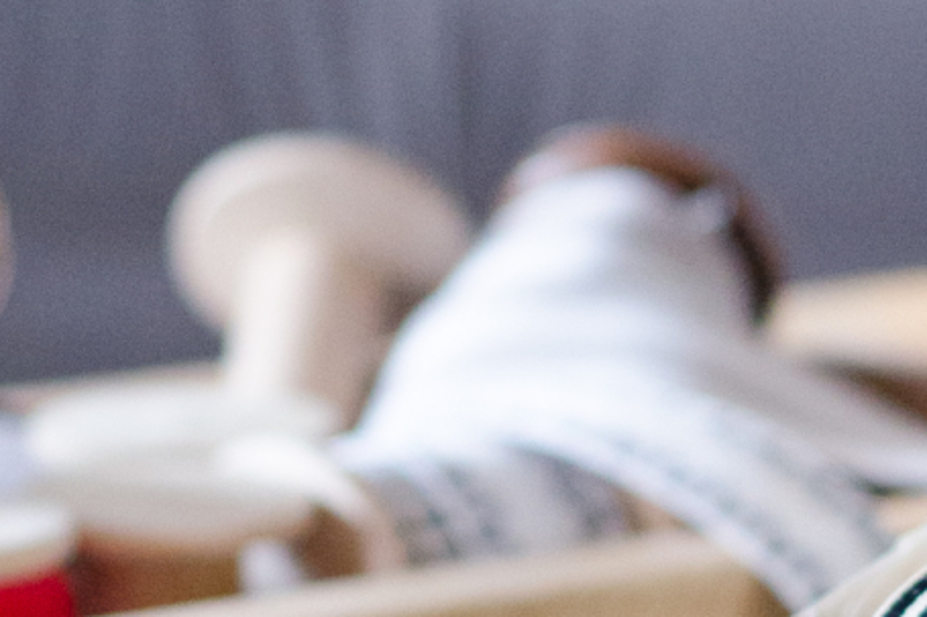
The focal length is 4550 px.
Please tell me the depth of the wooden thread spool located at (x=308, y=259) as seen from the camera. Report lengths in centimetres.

77.2 centimeters.

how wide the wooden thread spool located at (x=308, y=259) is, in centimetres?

4.7 centimeters.

